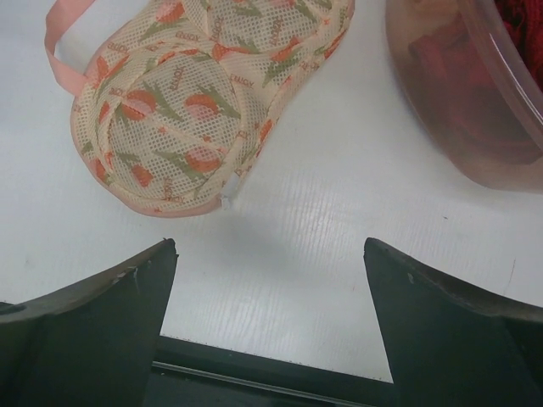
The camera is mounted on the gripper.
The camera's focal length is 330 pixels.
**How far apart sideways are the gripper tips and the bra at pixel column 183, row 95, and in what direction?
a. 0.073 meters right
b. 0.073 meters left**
b

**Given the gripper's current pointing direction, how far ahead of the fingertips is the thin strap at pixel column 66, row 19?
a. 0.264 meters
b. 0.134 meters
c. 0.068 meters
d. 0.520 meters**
a

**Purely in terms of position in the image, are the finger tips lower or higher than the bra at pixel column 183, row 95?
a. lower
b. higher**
a

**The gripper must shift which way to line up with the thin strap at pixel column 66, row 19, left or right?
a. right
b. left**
b

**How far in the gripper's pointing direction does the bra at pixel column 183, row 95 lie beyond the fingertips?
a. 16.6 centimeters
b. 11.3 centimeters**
a

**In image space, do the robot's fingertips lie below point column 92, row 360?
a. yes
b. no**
b

